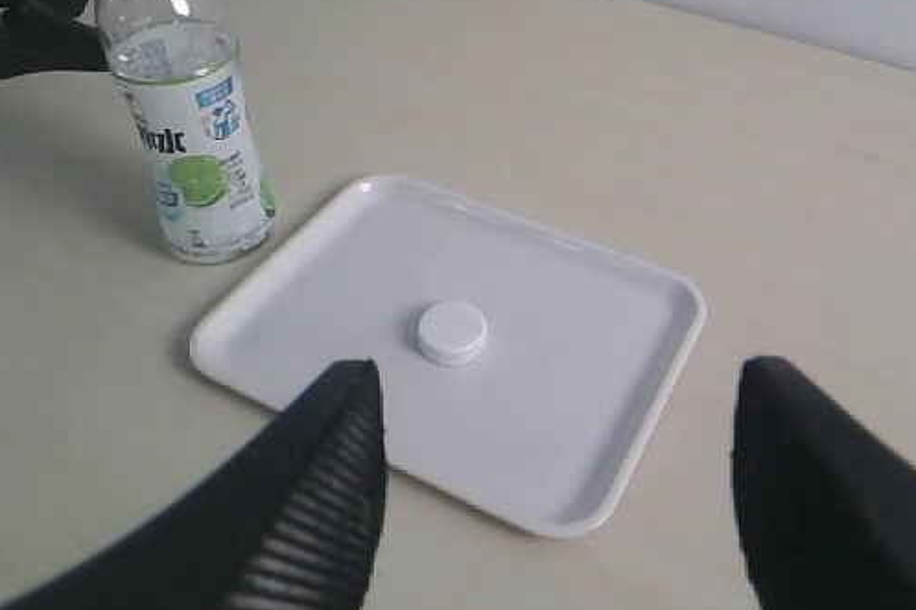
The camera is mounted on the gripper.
- I need the width of the cap. Give it in m. Answer in a sentence.
- The width of the cap is 0.04 m.
- How far off is the bottle from whoever took this picture (m)? Answer in a sentence.
- The distance from the camera to the bottle is 0.49 m.
- Camera-to-tray range (m)? Answer in a sentence.
- In this image, the depth of the tray is roughly 0.51 m.
